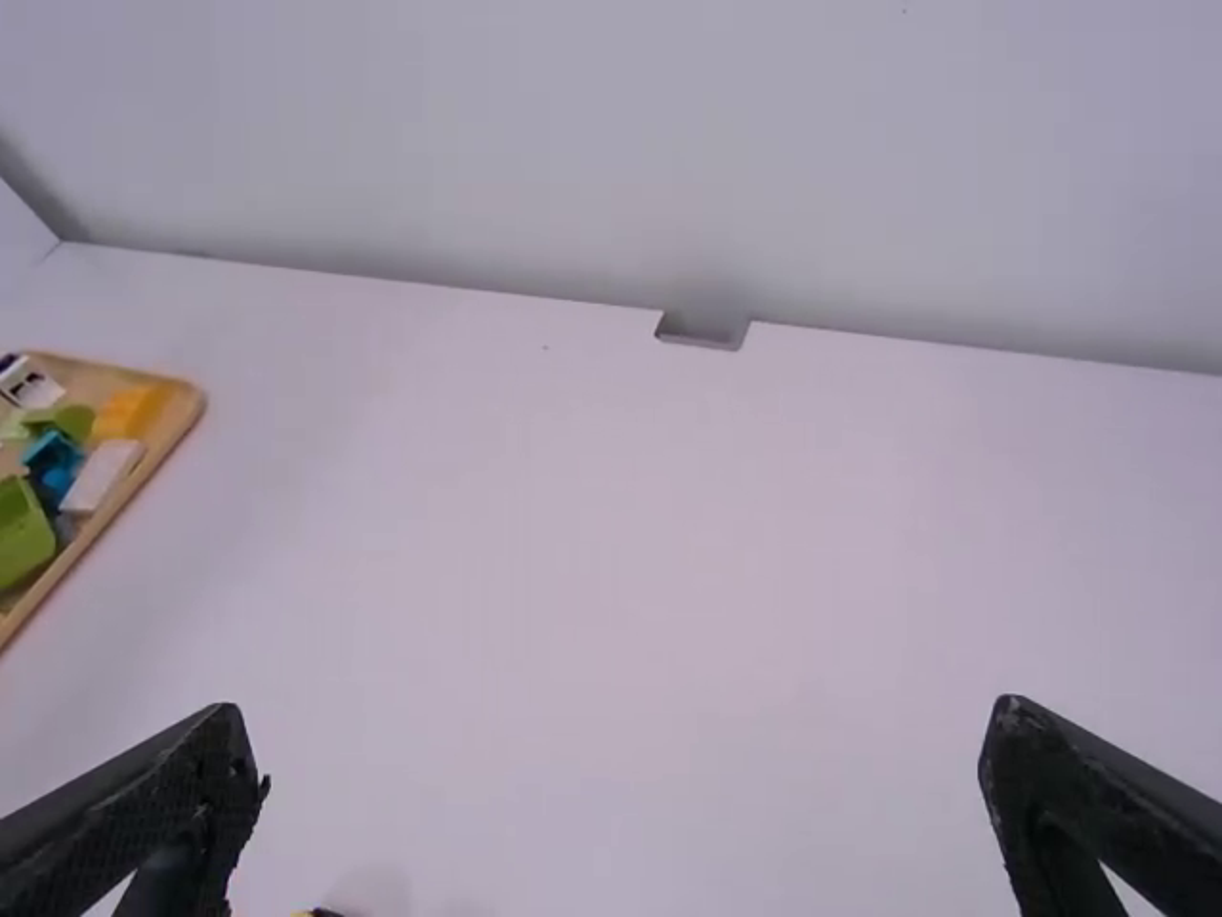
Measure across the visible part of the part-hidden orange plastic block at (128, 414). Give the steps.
True span ~ 6.0 cm
Edge pixels: (102, 440), (158, 385)
Span in the image = sqrt((158 - 102)**2 + (440 - 385)**2) = 78 px
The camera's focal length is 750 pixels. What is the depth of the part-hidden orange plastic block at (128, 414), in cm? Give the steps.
Distance = focal length * true span / span in the image = 750 * 6.0 / 78 = 57.7 cm
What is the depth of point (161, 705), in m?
0.438
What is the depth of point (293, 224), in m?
0.678
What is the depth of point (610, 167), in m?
0.507
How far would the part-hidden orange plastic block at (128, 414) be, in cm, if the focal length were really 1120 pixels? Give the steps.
Distance = focal length * true span / span in the image = 1120 * 6.0 / 78 = 86.2 cm
